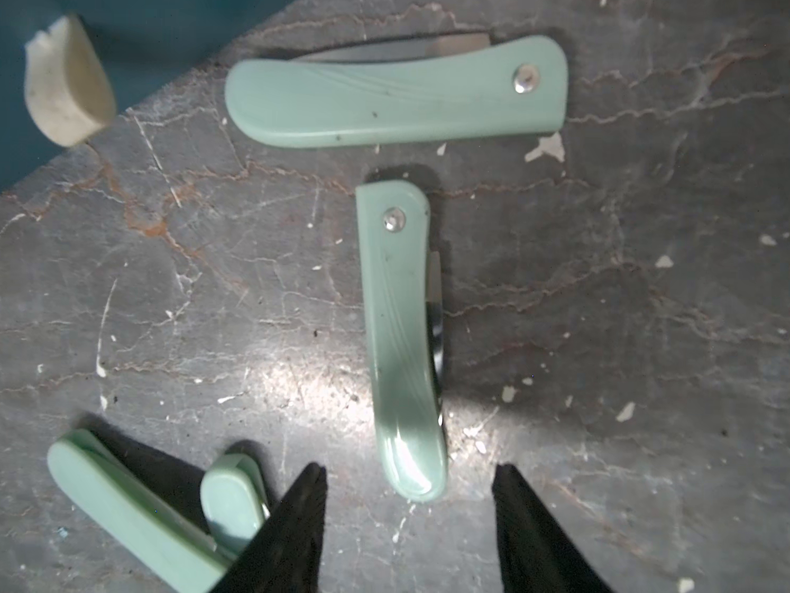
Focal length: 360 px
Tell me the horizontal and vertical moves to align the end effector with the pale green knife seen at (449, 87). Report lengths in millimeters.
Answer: right by 8 millimeters, up by 88 millimeters
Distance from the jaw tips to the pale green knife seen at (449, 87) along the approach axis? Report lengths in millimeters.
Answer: 45 millimeters
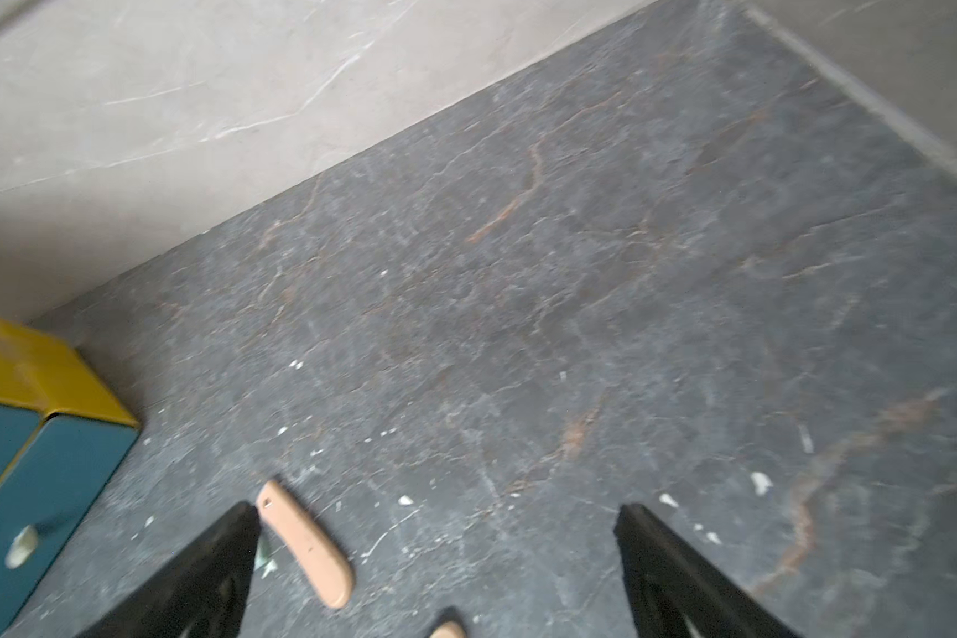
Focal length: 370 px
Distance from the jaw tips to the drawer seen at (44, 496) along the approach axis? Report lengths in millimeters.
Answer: 136 millimeters
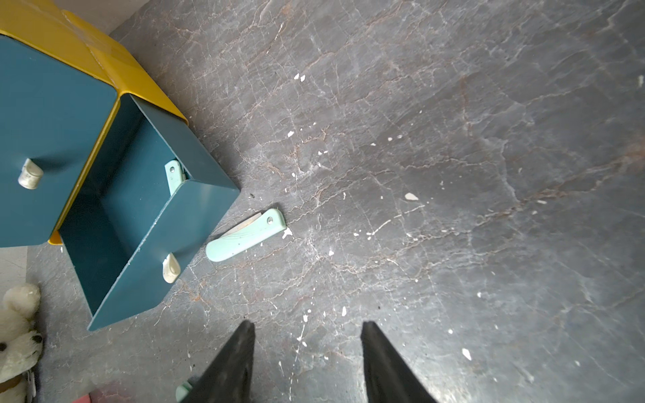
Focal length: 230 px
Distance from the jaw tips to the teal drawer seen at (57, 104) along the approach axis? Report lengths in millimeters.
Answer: 132 millimeters
